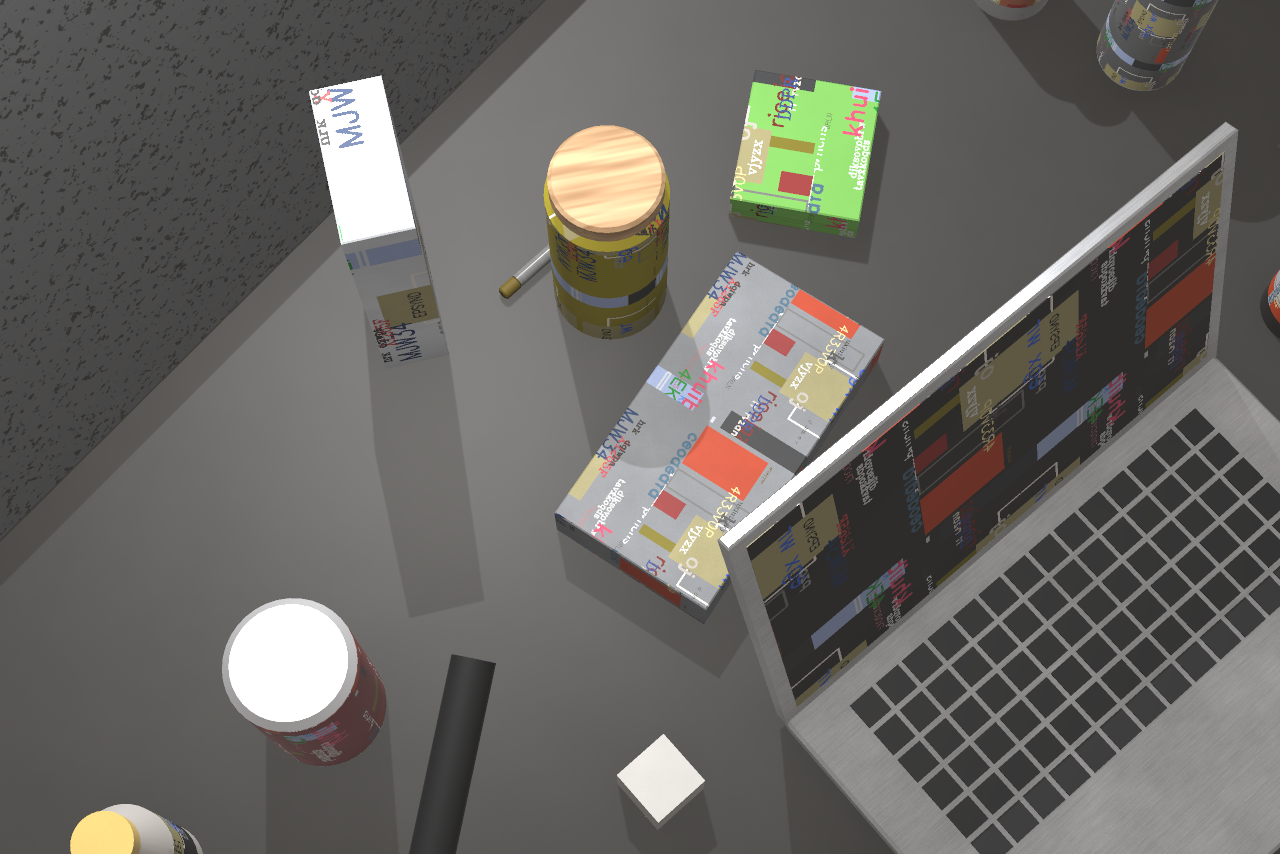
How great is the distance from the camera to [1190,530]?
42.13 inches

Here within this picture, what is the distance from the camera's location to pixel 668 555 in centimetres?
104.1

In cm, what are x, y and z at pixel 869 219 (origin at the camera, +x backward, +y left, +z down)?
(-114.3, -13.6, -12.3)

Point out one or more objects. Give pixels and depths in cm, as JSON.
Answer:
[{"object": "cube", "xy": [660, 781], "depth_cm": 100.7}, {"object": "can", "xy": [304, 682], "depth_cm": 93.3}]

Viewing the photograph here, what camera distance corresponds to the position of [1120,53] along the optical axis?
1.141 meters

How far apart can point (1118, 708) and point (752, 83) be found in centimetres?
42.8

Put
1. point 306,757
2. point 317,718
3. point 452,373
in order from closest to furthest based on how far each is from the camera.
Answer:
point 317,718, point 306,757, point 452,373

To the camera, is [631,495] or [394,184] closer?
[394,184]

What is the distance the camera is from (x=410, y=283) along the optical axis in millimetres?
1008

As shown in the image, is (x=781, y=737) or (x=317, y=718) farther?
(x=781, y=737)

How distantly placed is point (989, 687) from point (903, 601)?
68 millimetres

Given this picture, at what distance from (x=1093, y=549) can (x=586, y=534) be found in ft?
0.920

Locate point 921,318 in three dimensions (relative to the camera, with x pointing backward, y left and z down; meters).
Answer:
(-1.124, -0.164, -0.063)

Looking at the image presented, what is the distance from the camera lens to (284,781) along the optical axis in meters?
1.040

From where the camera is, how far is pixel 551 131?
1.161 metres

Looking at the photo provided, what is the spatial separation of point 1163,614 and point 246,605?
19.88 inches

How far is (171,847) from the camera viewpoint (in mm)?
954

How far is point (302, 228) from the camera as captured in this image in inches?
68.71
